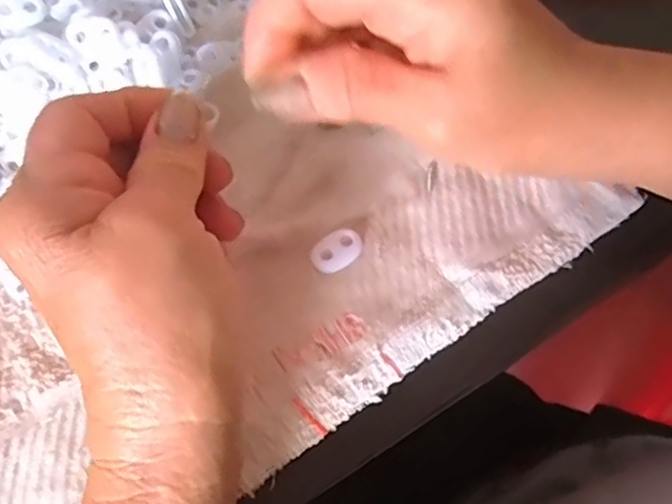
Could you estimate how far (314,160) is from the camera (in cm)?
29.6

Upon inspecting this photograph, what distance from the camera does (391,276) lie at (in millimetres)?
268

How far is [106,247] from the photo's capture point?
0.18m

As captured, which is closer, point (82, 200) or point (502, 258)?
point (82, 200)

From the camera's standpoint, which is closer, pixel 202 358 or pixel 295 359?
pixel 202 358

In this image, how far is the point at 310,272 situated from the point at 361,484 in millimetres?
189

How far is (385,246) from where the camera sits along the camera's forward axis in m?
0.27

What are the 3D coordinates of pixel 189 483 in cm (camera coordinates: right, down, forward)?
(-4.2, 6.6, 18.4)

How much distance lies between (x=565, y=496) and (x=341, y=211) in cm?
19.4

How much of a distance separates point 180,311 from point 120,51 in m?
0.16

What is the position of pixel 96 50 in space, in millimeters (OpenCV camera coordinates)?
(-105, -88, 282)

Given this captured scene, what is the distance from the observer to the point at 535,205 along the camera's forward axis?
0.28 m

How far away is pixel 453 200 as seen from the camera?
27.9cm

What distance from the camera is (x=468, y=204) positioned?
0.28 metres

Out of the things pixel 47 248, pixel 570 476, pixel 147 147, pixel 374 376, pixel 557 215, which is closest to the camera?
pixel 47 248

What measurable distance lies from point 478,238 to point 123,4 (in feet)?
0.63

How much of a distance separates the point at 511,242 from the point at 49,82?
0.686 ft

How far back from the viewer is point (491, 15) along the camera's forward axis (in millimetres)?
177

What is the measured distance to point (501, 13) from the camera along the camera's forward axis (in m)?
0.18

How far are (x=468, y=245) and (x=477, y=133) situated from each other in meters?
0.08

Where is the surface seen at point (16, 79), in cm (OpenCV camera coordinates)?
(-13.5, -7.3, 27.4)

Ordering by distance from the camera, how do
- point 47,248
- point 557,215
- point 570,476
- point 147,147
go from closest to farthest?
point 47,248, point 147,147, point 557,215, point 570,476
